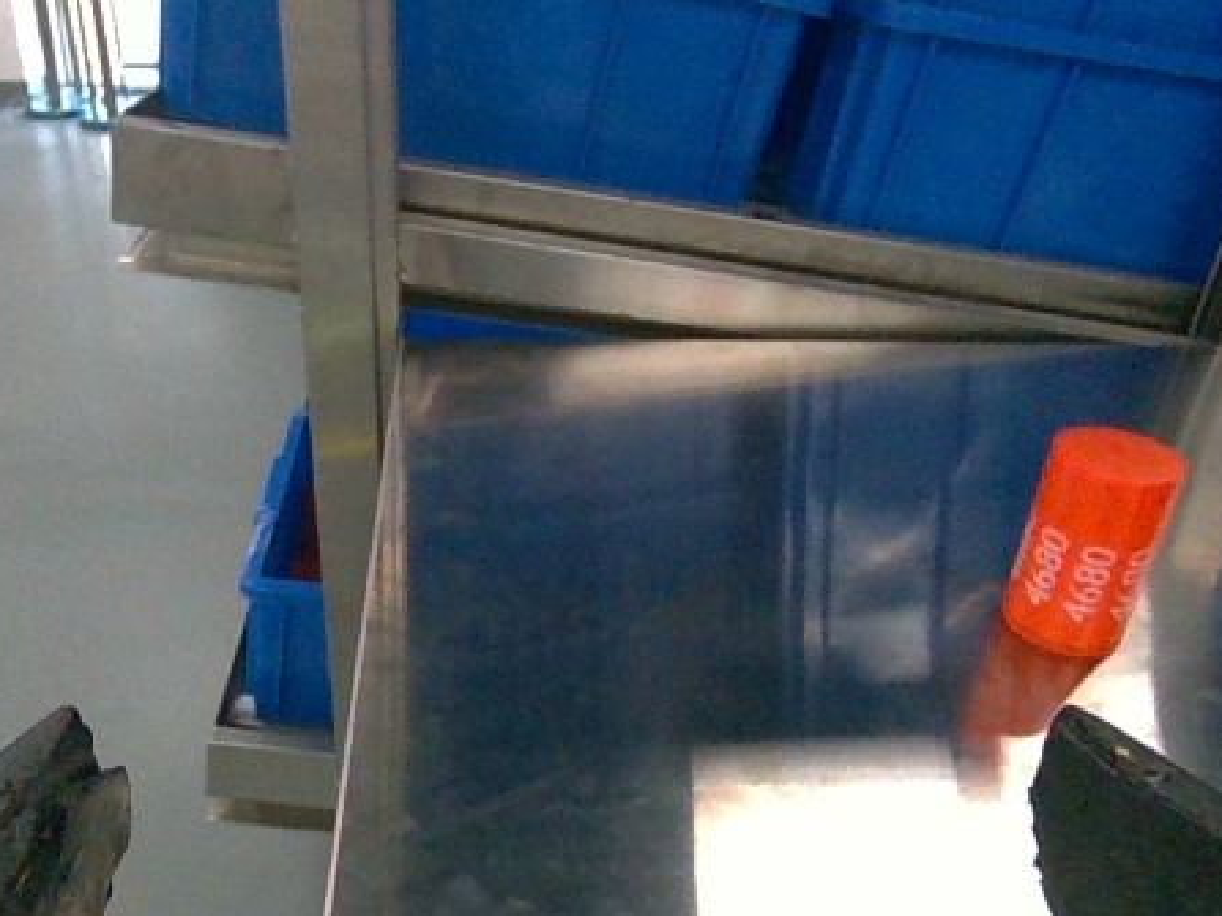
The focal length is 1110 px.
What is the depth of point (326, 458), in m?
0.778
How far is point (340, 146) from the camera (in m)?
0.661
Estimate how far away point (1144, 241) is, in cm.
79.0
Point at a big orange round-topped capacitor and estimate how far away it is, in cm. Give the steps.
Pixel: (1105, 493)
Endpoints: (1055, 651), (1127, 433)
Apparent size = √((1127 - 1055)² + (651 - 433)²) = 230 px
Real size ≈ 9.1 cm
Depth = focal length × real size / apparent size = 1110 × 9.1 / 230 = 43.9 cm
